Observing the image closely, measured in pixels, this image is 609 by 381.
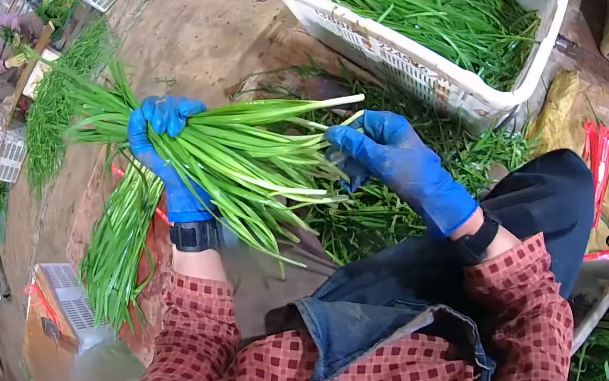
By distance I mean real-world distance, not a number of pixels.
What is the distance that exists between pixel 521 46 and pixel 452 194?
56.6 cm

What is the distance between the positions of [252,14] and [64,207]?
138.0 centimetres

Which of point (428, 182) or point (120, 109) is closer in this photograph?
point (428, 182)

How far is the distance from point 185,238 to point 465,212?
0.976ft

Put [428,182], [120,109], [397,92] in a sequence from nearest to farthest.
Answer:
[428,182] < [120,109] < [397,92]

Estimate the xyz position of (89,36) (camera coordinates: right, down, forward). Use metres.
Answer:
(-1.330, -0.891, 1.347)

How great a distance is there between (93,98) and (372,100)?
0.675 meters

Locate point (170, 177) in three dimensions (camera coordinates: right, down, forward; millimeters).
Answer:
(-149, -11, 319)

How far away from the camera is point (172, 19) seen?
1.136 m

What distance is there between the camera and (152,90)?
1080mm

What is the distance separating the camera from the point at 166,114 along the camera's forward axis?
11.60 inches

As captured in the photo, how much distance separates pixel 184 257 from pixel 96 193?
0.502 meters

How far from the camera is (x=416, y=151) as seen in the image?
0.259 meters

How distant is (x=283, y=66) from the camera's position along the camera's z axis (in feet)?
2.987

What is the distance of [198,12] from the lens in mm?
1076

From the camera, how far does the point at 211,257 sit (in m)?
0.348

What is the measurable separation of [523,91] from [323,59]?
597 millimetres

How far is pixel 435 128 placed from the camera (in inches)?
26.22

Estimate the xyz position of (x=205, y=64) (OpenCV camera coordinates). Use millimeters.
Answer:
(-369, -461, 1028)

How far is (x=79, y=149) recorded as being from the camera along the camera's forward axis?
3.976ft

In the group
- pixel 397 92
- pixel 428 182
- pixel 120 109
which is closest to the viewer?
pixel 428 182

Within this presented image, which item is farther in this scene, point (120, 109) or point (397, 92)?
point (397, 92)
